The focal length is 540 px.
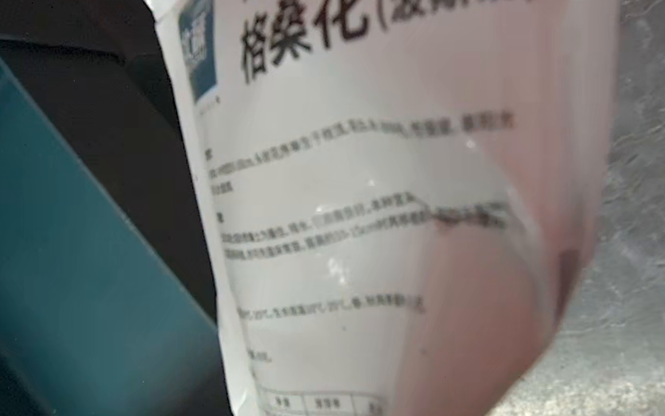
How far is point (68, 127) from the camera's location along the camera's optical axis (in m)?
0.202

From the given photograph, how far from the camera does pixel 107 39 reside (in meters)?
0.255

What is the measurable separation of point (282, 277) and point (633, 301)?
0.696ft

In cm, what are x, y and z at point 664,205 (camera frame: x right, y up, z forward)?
(15.2, 0.1, 23.4)

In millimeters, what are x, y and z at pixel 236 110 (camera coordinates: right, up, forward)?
(-19, 18, 107)

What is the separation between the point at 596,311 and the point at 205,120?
0.718 ft

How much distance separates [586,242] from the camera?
0.076 metres

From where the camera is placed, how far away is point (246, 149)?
4.17 inches

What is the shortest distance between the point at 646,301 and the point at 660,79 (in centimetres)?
9.6

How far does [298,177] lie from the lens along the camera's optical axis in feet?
0.316

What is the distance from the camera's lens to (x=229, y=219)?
0.114 m

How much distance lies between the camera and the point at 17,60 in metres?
0.207

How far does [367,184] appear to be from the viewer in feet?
0.286

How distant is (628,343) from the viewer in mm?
251

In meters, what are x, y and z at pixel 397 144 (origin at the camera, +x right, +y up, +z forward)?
(0.010, 0.009, 0.082)

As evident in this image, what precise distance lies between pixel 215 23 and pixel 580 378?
242 millimetres
